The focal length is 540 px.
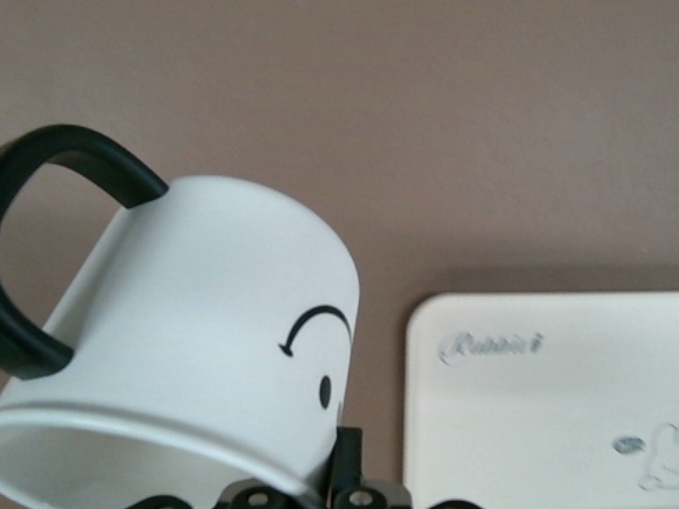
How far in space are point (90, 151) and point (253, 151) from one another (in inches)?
11.24

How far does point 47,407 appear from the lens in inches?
4.35

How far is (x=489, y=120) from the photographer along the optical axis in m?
0.42

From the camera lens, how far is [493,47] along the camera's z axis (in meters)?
0.42

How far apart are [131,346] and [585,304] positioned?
1.339 feet

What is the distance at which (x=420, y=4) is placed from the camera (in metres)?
0.41

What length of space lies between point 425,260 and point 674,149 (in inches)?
8.84

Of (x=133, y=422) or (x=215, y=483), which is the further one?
(x=215, y=483)

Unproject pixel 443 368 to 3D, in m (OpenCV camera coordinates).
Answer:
(0.087, 0.095, 0.438)

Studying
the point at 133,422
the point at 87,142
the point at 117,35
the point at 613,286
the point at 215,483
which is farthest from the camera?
the point at 613,286

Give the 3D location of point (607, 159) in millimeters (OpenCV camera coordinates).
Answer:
(218, -77, 429)

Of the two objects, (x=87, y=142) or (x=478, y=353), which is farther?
(x=478, y=353)

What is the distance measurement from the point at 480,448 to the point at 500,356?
0.08 metres

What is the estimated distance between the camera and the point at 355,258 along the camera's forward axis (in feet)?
1.41

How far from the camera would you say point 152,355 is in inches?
4.64

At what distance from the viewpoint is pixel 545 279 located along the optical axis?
43.7 centimetres

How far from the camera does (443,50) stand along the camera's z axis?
415 millimetres
